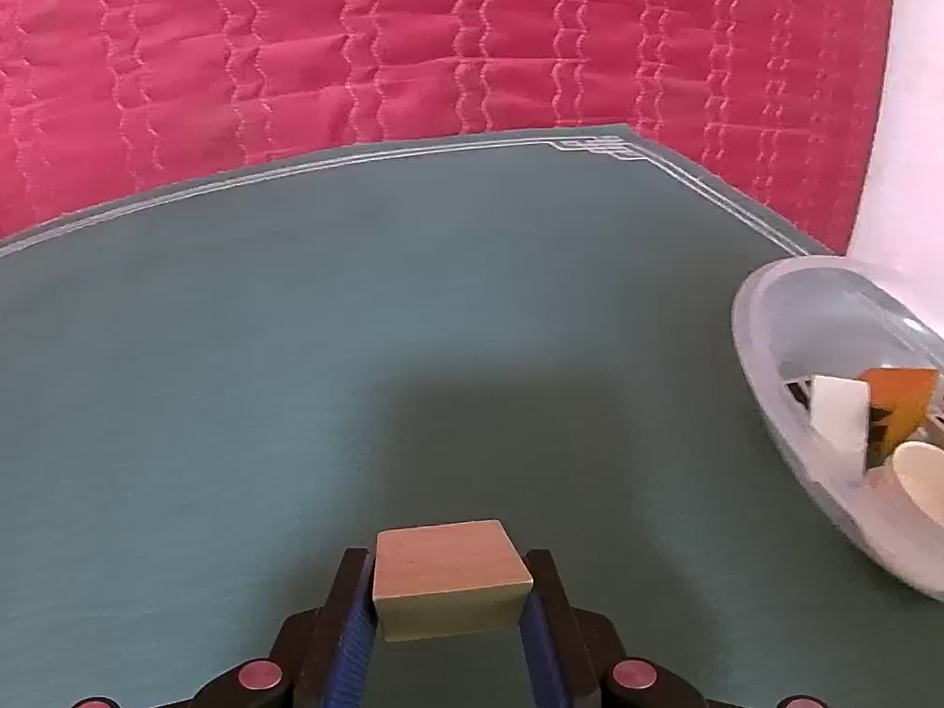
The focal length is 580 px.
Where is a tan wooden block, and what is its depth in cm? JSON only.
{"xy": [457, 578], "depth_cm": 11.0}
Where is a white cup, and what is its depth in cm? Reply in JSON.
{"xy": [919, 482], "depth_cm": 16.0}
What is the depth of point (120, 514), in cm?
18.4
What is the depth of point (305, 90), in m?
0.422
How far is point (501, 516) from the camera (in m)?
0.187
